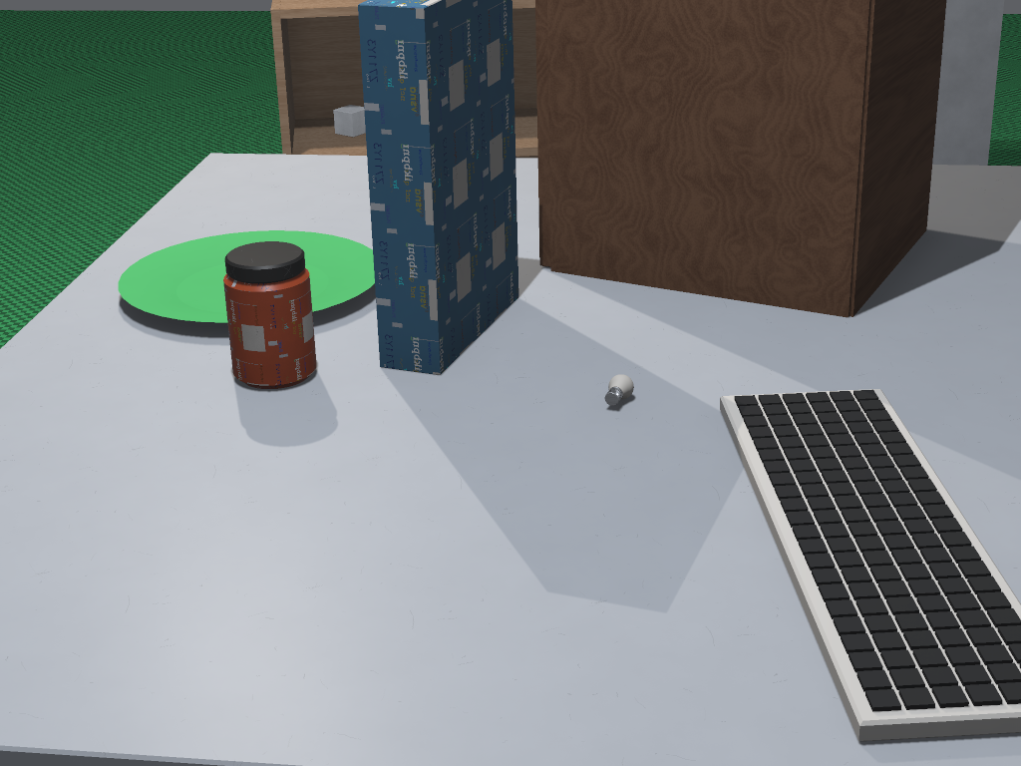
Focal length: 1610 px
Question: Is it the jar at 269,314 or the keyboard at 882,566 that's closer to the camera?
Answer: The keyboard.

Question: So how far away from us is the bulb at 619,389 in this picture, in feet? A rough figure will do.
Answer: 4ft.

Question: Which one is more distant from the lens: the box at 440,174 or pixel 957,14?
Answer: Pixel 957,14.

